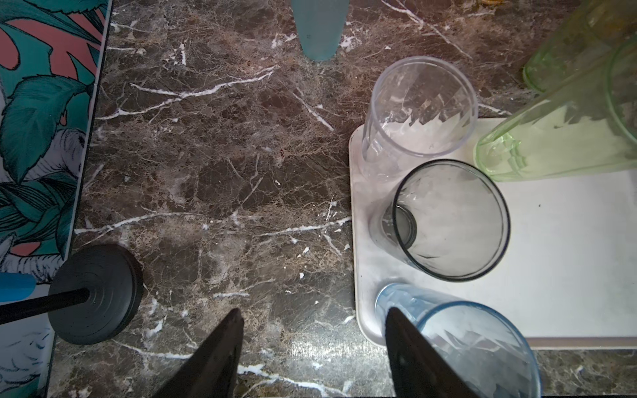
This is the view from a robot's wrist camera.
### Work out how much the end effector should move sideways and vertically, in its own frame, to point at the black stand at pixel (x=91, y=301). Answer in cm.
The alignment correction needed for the black stand at pixel (x=91, y=301) in the gripper's own frame is 27.1 cm left and 14.8 cm down.

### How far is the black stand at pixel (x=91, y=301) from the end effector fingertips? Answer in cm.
The black stand at pixel (x=91, y=301) lies roughly 33.3 cm from the fingertips.

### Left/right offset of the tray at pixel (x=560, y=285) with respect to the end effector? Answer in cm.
Taken left-right from the claw, the tray is located 30.8 cm right.

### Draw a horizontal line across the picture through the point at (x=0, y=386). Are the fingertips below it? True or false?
False.

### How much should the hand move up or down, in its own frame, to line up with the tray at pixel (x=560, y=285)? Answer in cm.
The gripper's vertical error to the tray at pixel (x=560, y=285), expressed in its own frame, is 13.2 cm down.

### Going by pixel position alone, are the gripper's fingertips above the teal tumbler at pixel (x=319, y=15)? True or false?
False.

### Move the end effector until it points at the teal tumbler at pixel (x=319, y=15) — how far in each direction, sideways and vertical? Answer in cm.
The horizontal and vertical correction to target the teal tumbler at pixel (x=319, y=15) is 0.9 cm right and 14.7 cm up.

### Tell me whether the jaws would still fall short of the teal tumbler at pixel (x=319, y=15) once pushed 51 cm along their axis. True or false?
False

